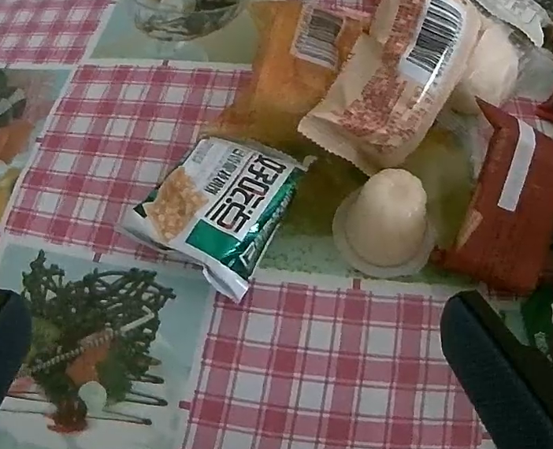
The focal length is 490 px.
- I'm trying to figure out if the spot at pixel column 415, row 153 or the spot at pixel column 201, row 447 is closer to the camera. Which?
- Should be the spot at pixel column 201, row 447.
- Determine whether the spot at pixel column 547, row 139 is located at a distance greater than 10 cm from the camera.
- Yep.
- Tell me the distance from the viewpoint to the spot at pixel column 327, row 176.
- It's roughly 23.8 cm from the lens.
